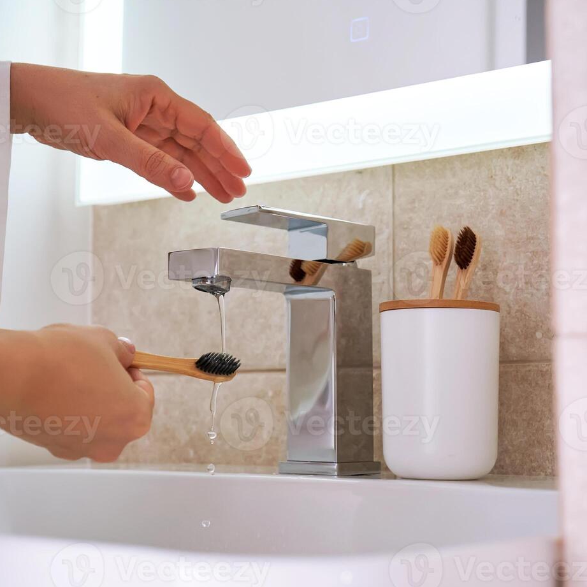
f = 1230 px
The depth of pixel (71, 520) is 82.5 cm.
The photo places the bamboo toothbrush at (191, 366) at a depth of 76.7 cm.
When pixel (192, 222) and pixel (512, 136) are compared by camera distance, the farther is pixel (192, 222).
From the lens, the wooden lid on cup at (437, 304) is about 77.3 cm away.
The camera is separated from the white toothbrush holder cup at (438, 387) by 77.2 cm.
